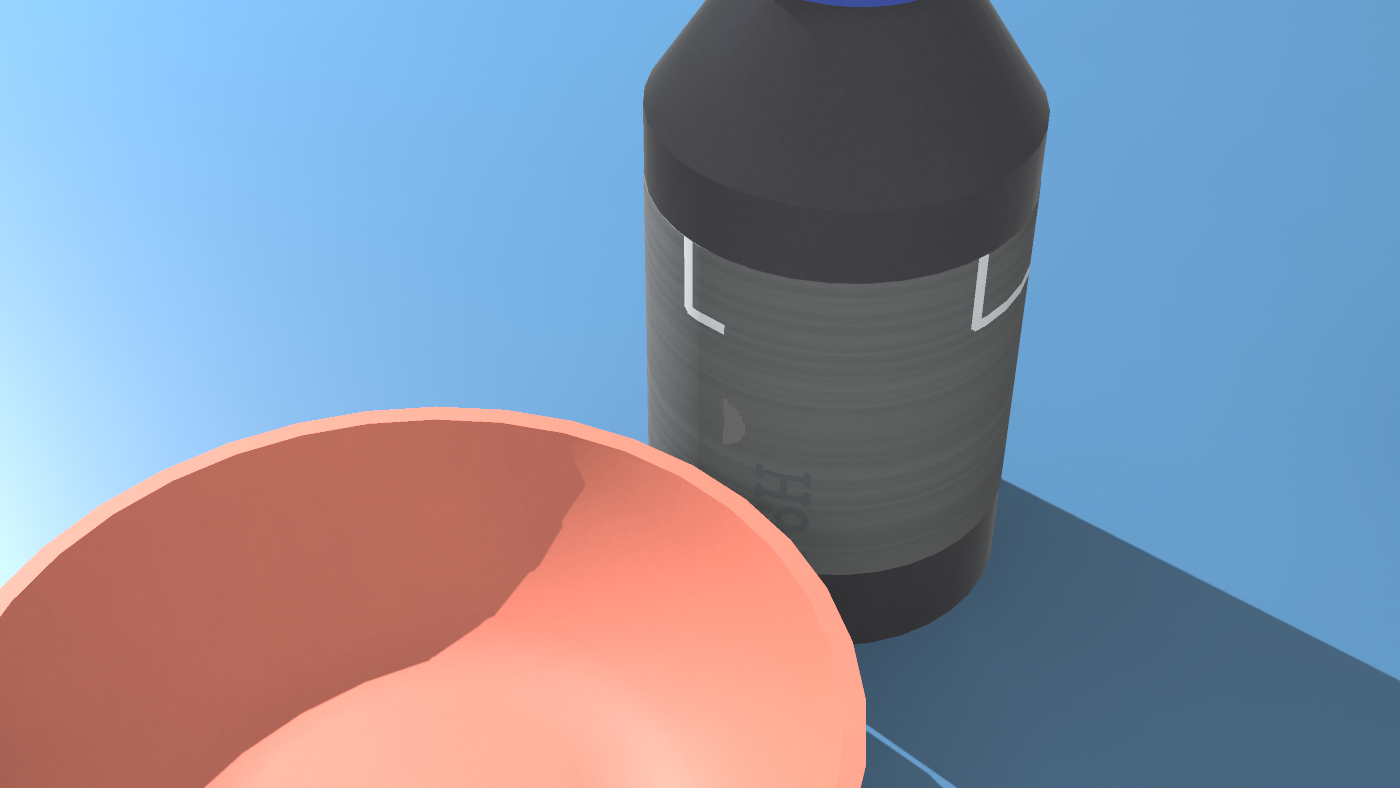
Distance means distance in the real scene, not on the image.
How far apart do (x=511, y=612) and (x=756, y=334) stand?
6.1 centimetres

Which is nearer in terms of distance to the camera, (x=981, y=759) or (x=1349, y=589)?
(x=981, y=759)

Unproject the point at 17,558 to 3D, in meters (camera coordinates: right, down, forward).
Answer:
(-0.108, 0.026, 0.305)

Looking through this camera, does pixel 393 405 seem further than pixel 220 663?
Yes

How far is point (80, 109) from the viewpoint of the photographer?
1.352ft

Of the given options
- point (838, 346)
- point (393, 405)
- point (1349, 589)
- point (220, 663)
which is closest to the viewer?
point (838, 346)

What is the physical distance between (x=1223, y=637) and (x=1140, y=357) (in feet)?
0.227

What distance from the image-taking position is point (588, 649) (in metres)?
0.280

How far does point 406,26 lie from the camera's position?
17.37 inches

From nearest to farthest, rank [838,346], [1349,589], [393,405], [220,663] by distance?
[838,346]
[220,663]
[1349,589]
[393,405]

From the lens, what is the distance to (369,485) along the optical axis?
287 mm

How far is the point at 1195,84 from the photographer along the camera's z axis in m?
0.422

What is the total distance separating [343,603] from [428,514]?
0.059ft

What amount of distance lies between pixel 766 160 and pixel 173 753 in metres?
0.116

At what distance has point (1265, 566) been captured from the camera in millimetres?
305

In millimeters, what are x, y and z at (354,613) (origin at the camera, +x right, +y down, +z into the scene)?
(-51, 32, 285)

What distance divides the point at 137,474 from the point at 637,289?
0.097m

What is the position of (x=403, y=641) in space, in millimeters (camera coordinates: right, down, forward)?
(-44, 36, 284)

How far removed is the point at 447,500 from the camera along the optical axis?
288 millimetres

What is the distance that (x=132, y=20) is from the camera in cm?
44.3

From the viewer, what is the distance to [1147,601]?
0.979 feet

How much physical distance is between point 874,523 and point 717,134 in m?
0.064
